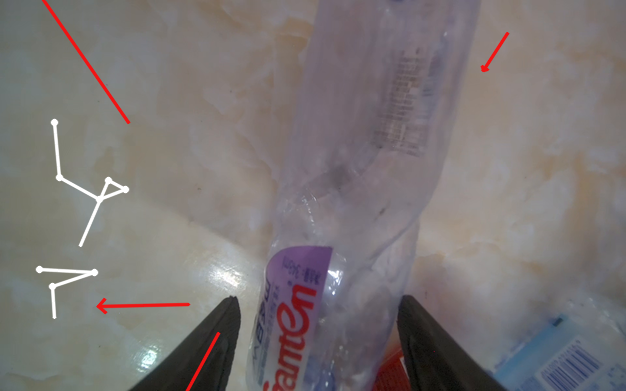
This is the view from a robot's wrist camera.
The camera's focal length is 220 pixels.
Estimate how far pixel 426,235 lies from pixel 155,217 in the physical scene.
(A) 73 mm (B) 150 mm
(B)
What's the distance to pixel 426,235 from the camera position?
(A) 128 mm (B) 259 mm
(A)
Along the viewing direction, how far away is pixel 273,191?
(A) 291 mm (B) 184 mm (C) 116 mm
(C)
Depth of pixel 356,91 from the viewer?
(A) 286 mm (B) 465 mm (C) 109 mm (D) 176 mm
(C)
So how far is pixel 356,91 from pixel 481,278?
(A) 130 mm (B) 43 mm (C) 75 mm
(A)
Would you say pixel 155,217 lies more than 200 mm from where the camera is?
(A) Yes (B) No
(B)
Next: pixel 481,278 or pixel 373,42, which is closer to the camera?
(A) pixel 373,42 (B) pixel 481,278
(A)
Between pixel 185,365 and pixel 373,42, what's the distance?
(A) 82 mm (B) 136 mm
(B)
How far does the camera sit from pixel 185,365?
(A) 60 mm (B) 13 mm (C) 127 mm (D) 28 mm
(A)
